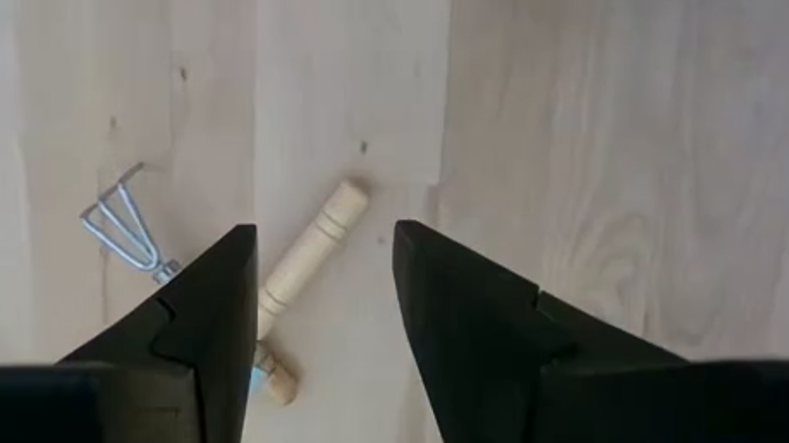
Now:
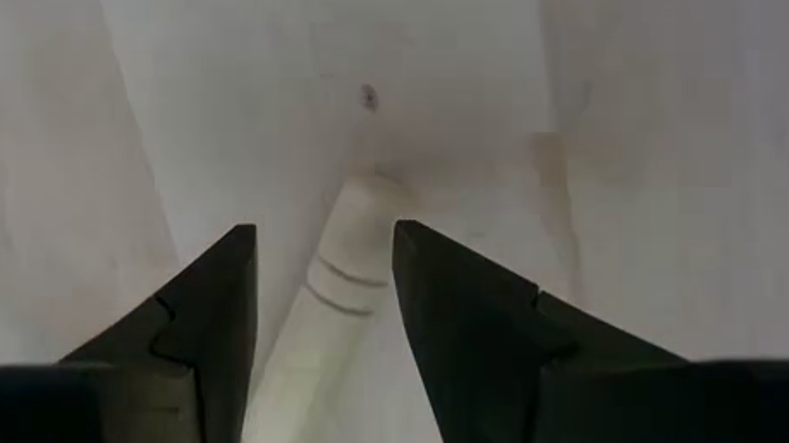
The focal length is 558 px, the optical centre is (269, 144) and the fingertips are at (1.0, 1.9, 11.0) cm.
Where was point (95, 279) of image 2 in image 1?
[214, 203]
